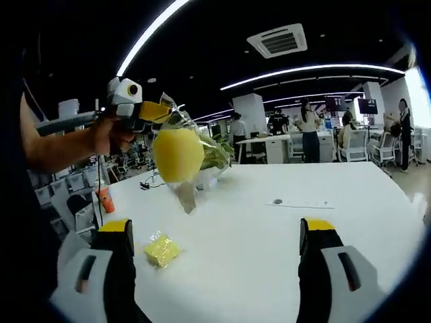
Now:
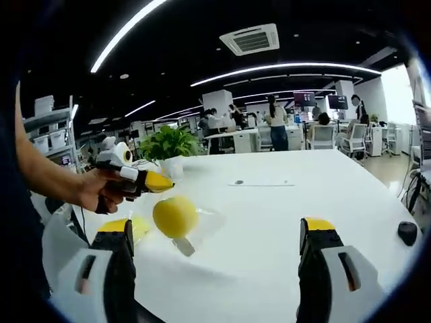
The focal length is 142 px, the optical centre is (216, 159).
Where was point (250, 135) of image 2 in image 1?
[282, 141]
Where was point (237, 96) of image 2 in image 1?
[267, 100]
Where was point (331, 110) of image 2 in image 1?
[361, 114]
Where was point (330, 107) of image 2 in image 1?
[361, 111]
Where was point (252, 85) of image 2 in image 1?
[281, 89]
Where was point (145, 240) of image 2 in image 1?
[172, 266]
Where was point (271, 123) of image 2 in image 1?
[303, 128]
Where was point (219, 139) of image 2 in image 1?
[251, 144]
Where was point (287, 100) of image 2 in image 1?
[316, 104]
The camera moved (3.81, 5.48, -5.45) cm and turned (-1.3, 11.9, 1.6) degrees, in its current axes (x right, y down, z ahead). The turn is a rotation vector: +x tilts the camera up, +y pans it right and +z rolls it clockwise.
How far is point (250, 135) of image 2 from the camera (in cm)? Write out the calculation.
Match in image 1: (282, 141)
Lens distortion: too large to triangulate
Depth by eye ~ 326.9 cm
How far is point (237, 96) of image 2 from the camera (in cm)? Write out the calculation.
Match in image 1: (267, 100)
Lens distortion: too large to triangulate
Depth by eye ~ 578.7 cm
